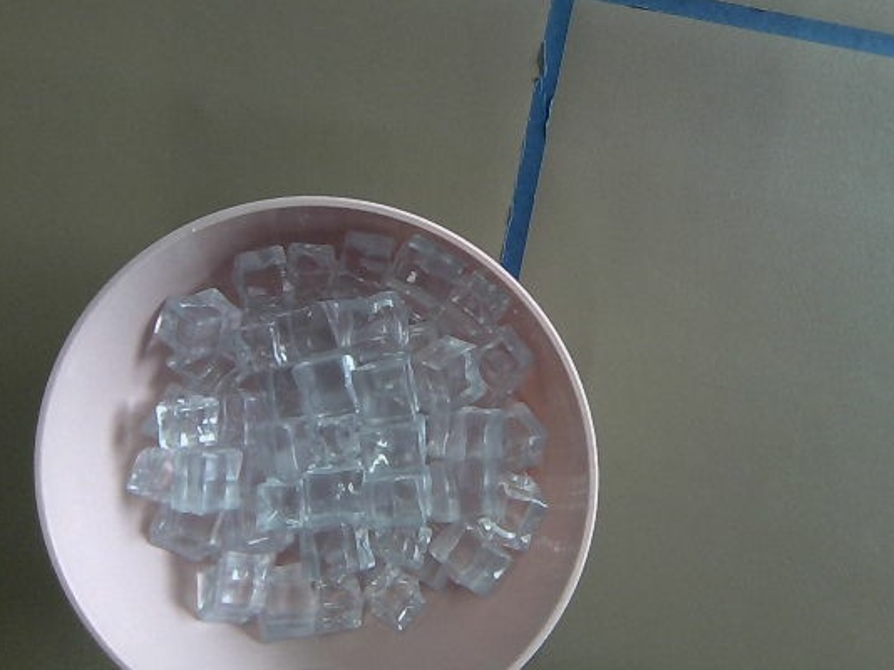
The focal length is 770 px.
Q: Does the ice cube at (469, 556) surpass 2 centimeters in width? Reply YES or NO.
A: YES
Q: How far is the ice cube at (469, 556) located from the pinkish bowl at (123, 585)?
A: roughly 13.7 centimeters
